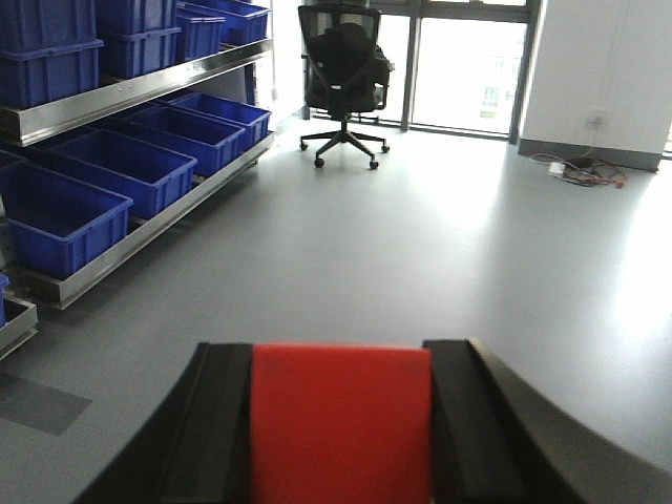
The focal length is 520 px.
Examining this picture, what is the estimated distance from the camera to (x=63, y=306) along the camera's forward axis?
164.4 centimetres

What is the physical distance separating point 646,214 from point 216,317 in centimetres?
235.2

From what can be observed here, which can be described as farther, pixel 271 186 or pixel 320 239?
pixel 271 186

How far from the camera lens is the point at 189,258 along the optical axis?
7.268ft

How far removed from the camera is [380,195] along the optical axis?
9.584ft

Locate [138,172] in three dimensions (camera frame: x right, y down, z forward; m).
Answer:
(-0.859, -0.269, 2.283)

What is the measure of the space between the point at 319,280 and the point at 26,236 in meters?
1.029

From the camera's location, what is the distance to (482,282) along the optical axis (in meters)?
2.131

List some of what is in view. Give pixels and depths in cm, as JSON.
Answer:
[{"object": "red cube", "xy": [341, 421], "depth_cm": 9.5}]

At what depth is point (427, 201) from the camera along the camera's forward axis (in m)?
2.872

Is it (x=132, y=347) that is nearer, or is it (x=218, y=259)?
(x=132, y=347)

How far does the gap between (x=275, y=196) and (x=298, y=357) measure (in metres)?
2.775

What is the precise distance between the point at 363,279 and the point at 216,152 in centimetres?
92.9

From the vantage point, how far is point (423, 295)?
6.679 ft

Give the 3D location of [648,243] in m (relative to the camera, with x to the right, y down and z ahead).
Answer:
(1.513, 0.044, 2.513)

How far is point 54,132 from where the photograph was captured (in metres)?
1.499

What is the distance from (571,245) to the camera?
2.464 meters
